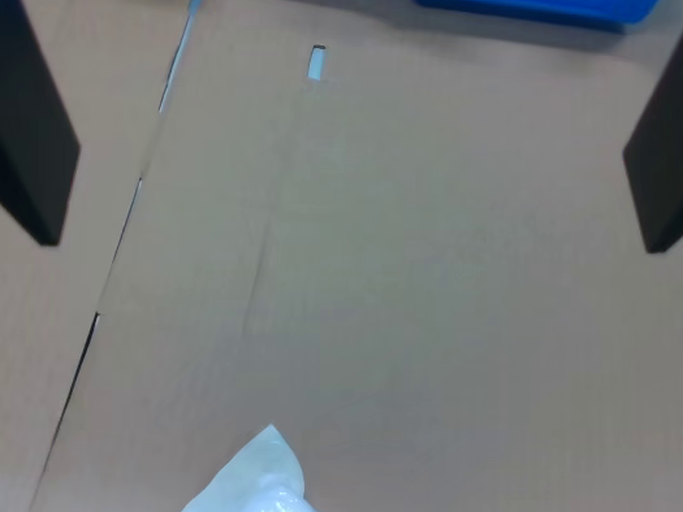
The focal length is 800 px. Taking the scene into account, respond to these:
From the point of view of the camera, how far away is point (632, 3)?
1.621ft

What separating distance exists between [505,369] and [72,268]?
0.224 m

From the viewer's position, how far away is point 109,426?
1.213ft

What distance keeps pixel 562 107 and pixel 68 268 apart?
302 mm

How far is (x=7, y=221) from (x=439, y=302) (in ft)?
0.748

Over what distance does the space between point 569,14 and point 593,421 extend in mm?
263

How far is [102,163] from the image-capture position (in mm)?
439

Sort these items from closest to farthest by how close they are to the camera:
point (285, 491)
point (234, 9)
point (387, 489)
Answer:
1. point (285, 491)
2. point (387, 489)
3. point (234, 9)

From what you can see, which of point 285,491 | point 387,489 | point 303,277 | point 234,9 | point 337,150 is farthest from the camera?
point 234,9

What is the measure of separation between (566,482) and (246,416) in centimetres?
15.2

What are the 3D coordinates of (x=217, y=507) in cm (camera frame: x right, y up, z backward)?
(-5.2, -10.6, -34.2)

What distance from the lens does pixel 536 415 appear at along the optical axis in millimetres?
394

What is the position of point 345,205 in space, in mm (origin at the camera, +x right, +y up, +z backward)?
(2, 28, -442)

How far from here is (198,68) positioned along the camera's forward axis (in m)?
0.478

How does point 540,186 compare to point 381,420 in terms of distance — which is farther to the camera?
point 540,186

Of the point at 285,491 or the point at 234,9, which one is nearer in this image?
the point at 285,491

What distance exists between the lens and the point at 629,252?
1.462ft

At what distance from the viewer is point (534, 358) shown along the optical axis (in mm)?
409

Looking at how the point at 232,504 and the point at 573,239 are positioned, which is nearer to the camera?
the point at 232,504

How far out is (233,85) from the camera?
475mm

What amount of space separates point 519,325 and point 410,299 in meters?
0.057

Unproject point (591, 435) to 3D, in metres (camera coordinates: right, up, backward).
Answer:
(0.120, -0.086, -0.392)

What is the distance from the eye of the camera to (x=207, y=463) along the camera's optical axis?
0.366m
